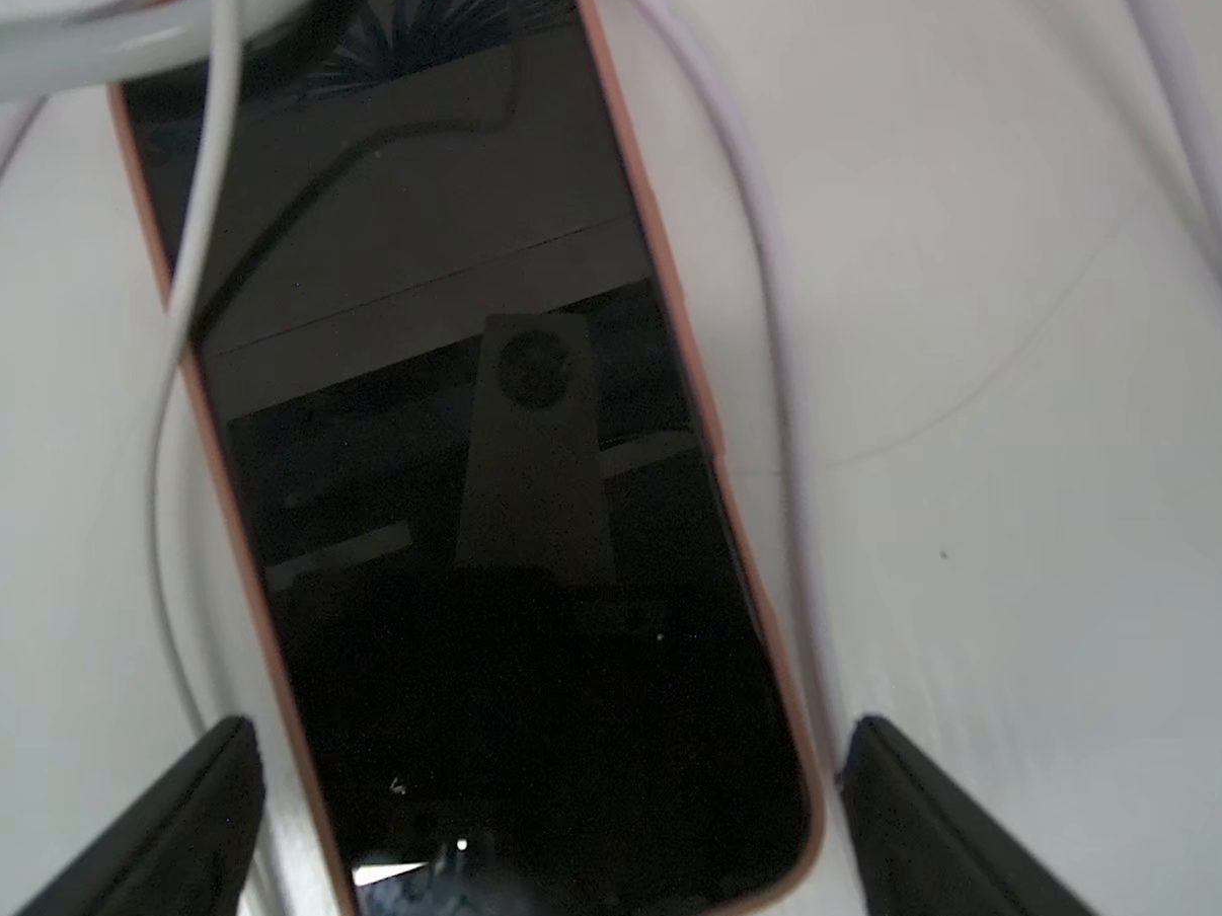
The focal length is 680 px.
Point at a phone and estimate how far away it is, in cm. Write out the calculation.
Pixel: (522, 639)
Opposite edges: (227, 520), (704, 382)
Size in the image = √((704 - 227)² + (520 - 382)²) = 497 px
Physical size ≈ 7.4 cm
Distance = focal length × physical size / size in the image = 680 × 7.4 / 497 = 10.1 cm
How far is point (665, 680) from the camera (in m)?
0.102
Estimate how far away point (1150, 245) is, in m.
0.117
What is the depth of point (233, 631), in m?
0.111
